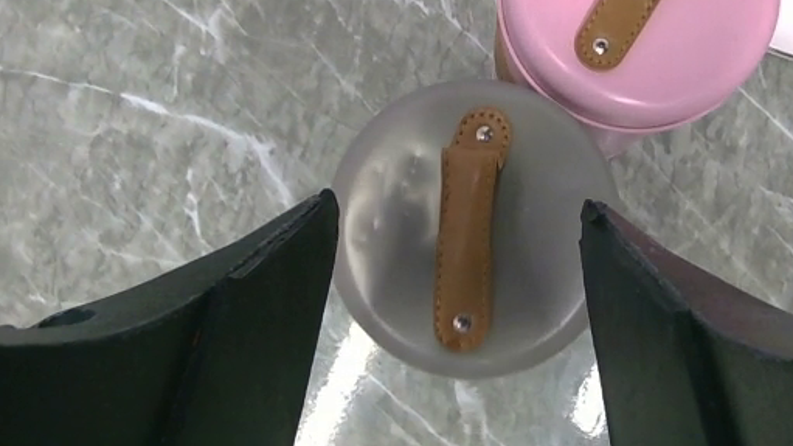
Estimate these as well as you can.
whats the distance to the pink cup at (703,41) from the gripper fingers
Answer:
Around 126 millimetres.
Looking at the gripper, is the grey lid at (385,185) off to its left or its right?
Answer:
Left.
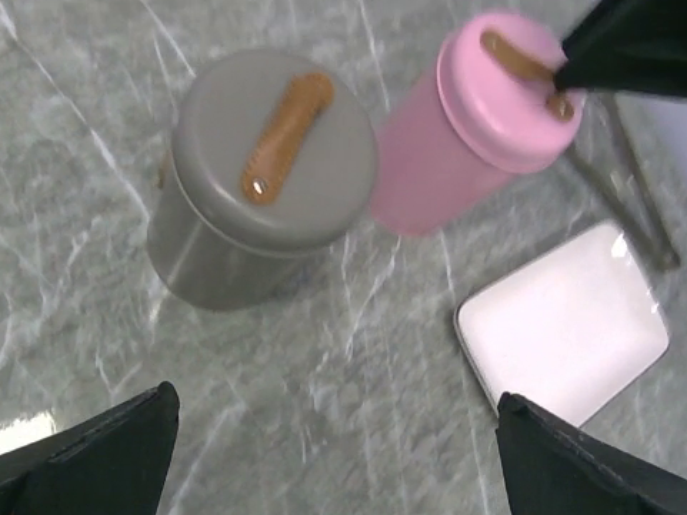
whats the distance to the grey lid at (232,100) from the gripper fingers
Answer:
Around 189 millimetres.
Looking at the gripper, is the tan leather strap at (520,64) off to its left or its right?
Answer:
Right.
